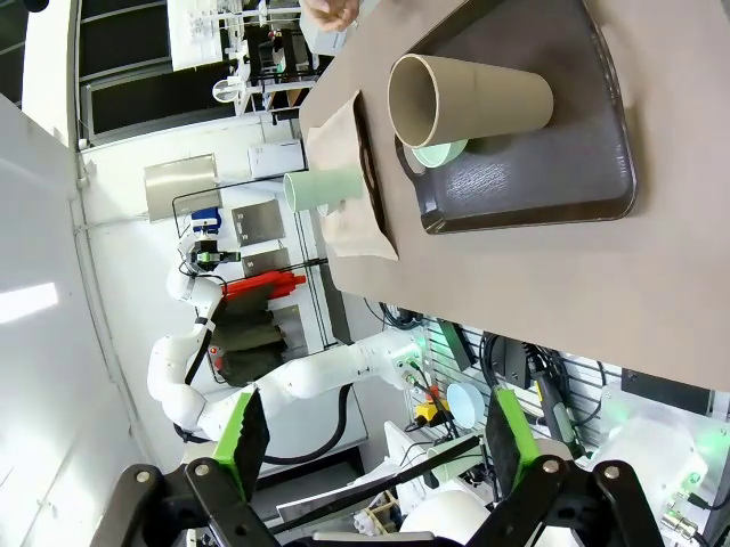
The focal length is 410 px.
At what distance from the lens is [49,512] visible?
5.820 feet

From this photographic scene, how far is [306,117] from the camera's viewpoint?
1.151 meters

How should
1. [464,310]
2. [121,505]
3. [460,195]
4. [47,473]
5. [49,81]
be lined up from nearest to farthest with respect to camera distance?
[121,505] → [460,195] → [464,310] → [47,473] → [49,81]

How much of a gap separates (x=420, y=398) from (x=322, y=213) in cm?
63.3

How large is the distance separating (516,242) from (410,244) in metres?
0.289

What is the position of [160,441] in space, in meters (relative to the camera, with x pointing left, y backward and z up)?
(2.407, -4.082, -1.815)

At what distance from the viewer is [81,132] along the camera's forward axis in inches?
136.52

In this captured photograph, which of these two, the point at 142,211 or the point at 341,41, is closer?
the point at 341,41

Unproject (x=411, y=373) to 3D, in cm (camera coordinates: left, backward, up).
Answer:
(-11.3, -113.0, -25.1)

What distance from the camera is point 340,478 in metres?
5.173

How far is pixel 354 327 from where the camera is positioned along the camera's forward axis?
13.445 ft

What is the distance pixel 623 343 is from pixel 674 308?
80 mm

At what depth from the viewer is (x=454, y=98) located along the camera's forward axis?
315 mm

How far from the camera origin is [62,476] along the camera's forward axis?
83.21 inches

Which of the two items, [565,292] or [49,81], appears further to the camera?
[49,81]

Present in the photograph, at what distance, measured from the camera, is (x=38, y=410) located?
210.4 centimetres

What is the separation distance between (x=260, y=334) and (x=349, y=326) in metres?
0.985

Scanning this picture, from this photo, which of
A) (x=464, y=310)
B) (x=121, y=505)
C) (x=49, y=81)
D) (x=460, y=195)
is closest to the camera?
(x=121, y=505)

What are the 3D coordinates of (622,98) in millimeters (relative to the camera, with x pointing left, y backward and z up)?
(-231, -304, 170)

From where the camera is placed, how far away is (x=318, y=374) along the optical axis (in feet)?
3.385

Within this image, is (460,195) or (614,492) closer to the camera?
(614,492)

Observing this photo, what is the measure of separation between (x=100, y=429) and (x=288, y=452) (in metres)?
2.059

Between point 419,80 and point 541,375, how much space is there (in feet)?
1.715
